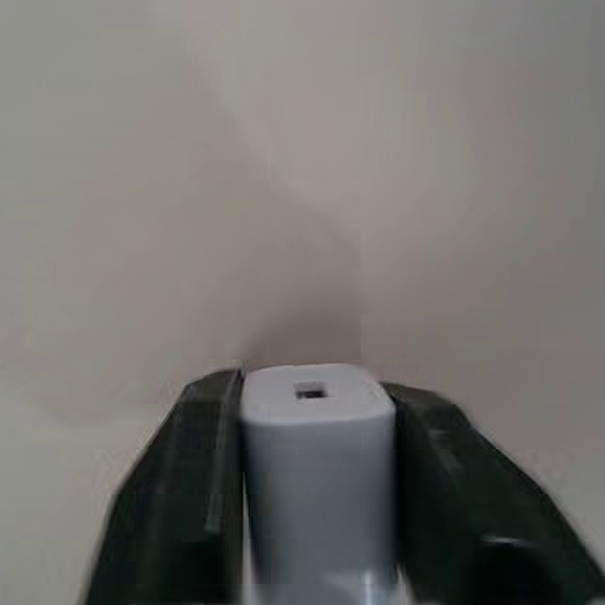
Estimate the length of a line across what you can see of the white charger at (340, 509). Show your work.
Actual span ≈ 2.1 cm
Endpoints: (249, 510), (394, 509)
Span in the image = √((394 − 249)² + (510 − 509)²) = 145 px
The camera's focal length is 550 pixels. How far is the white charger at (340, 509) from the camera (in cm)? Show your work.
Depth = focal length × actual span / span in the image = 550 × 2.1 / 145 = 8.0 cm
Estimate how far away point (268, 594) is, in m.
0.081
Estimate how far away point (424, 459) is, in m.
0.072
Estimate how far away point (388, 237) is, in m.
0.104
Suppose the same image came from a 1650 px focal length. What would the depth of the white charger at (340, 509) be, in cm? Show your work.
Depth = focal length × actual span / span in the image = 1650 × 2.1 / 145 = 23.9 cm
